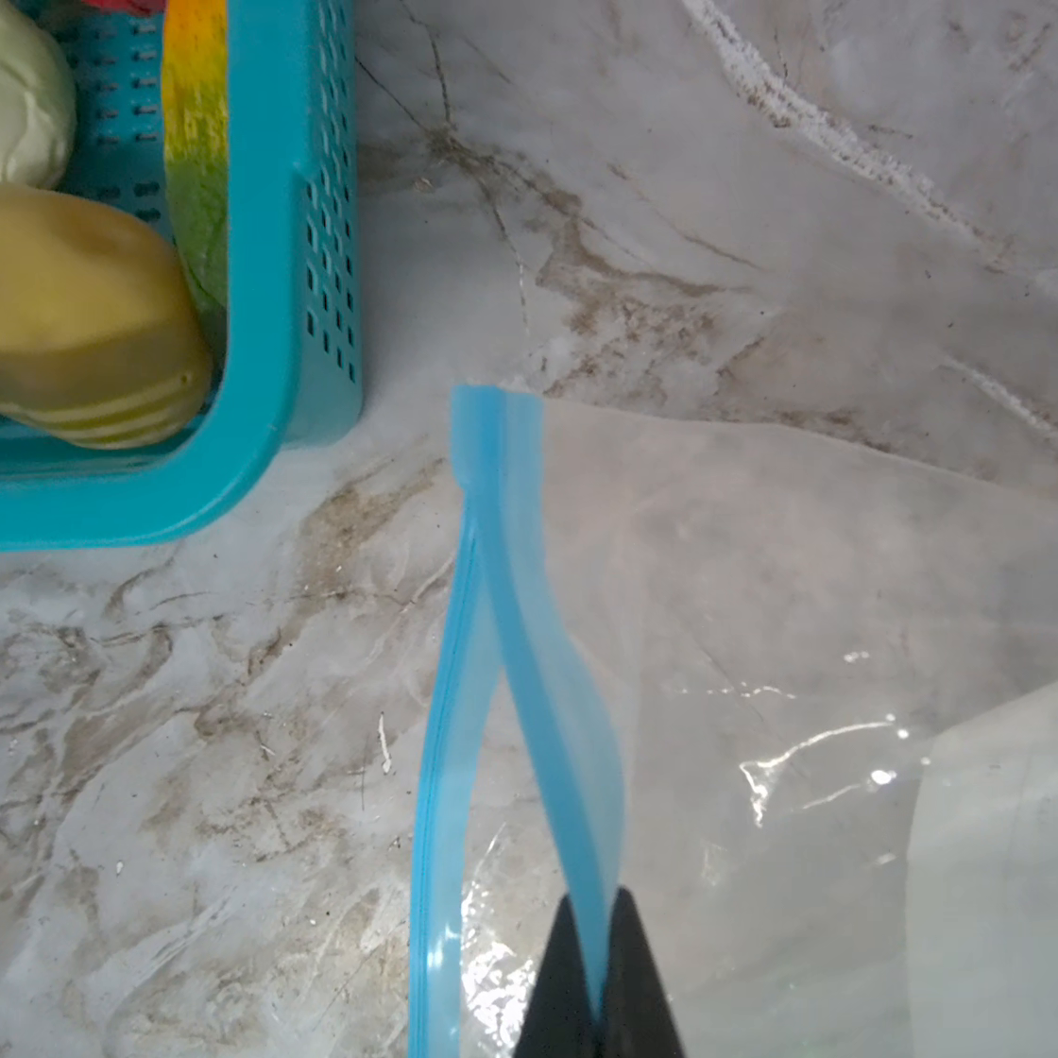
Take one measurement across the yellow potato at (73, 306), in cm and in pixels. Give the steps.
True span ≈ 6.3 cm
Endpoints: (25, 423), (115, 209)
Apparent span = √((115 - 25)² + (423 - 209)²) = 232 px
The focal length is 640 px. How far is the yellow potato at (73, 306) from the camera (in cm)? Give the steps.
Depth = focal length × true span / apparent span = 640 × 6.3 / 232 = 17.4 cm
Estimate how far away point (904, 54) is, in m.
0.20
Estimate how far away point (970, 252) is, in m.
0.20
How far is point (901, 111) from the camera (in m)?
0.20
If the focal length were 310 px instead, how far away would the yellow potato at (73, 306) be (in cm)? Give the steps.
Depth = focal length × true span / apparent span = 310 × 6.3 / 232 = 8.4 cm
